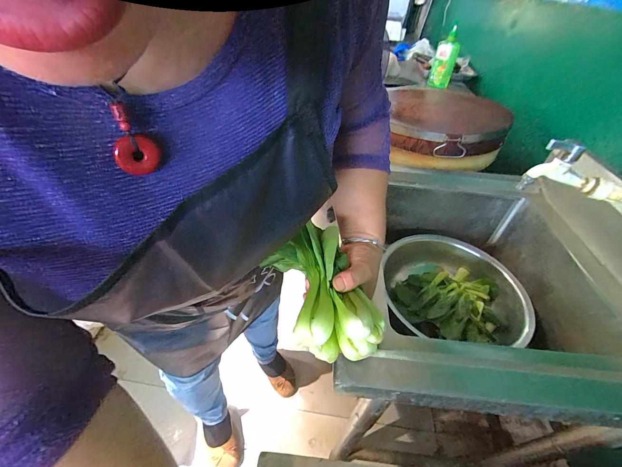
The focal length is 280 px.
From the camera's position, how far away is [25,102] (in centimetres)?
13.6

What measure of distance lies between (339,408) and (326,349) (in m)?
0.83

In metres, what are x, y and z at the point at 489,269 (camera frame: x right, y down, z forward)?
(0.465, 0.094, 0.743)

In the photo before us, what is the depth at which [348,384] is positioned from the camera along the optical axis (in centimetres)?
38.1

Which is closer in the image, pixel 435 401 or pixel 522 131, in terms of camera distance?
pixel 435 401

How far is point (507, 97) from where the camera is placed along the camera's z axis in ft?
3.90

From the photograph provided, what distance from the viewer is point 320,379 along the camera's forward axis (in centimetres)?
108.8

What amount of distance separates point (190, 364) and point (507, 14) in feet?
5.87

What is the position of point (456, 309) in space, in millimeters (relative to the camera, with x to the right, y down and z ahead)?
(345, 181, 677)

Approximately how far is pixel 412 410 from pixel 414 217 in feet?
2.48

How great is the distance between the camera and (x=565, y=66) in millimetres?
953

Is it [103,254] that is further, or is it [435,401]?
[435,401]

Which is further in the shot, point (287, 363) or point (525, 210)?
point (287, 363)

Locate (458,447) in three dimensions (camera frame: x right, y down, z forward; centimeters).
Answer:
(55.1, 80.1, 106.4)

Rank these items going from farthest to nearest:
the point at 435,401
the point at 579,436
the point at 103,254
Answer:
the point at 579,436, the point at 435,401, the point at 103,254

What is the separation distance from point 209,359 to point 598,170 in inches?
36.19

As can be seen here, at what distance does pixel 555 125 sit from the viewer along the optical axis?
93.4 cm

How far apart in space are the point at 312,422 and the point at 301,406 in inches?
2.54

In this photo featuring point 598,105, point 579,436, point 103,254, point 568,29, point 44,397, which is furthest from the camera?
point 568,29

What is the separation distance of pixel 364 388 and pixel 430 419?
86.4cm

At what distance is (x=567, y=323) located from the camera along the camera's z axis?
0.60 metres

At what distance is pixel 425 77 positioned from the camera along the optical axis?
56.26 inches

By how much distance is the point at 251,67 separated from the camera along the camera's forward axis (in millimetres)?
192
